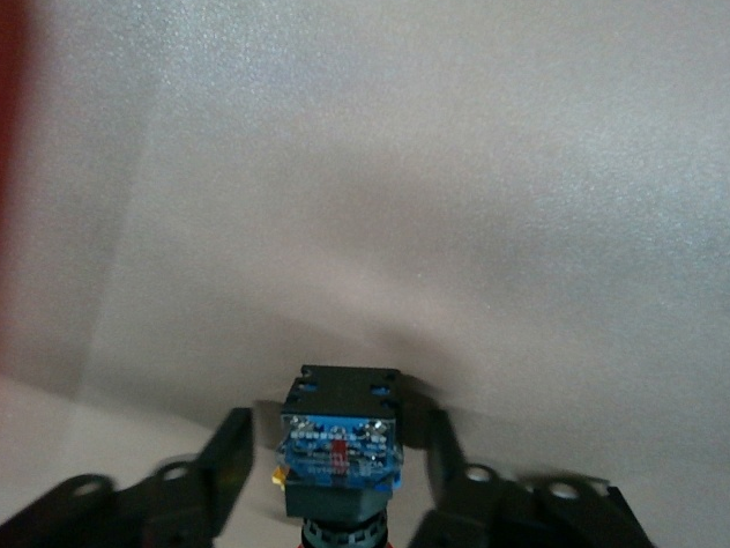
Query: Which sits further from the lens, point <656, 101> or the red tray at <5, 169>? Format: JSON
Result: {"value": "red tray at <5, 169>"}
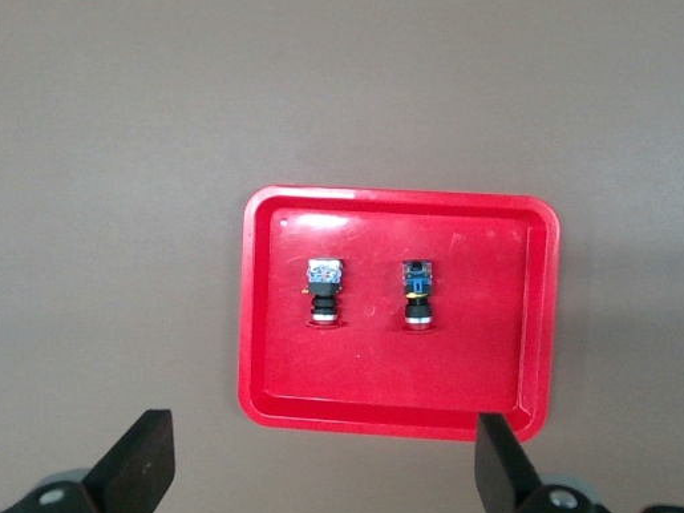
Query: Which sits further from the lens, point <336, 410> or point <493, 479>? Format: JSON
Result: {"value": "point <336, 410>"}
